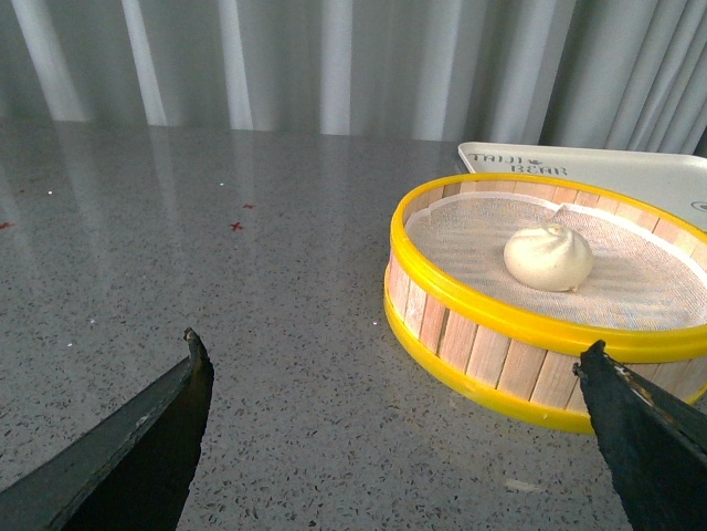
The gripper's remaining advance to be level with the yellow-rimmed wooden steamer basket seen at [475, 343] is 0.108 metres.
Ignoring sideways offset, the cream-white pleated bun seen at [548, 257] is ahead of the fingertips along the approach axis by 0.180 metres.
Measured sideways from the fingers, the position of the cream-white pleated bun seen at [548, 257] is 0.121 metres right.
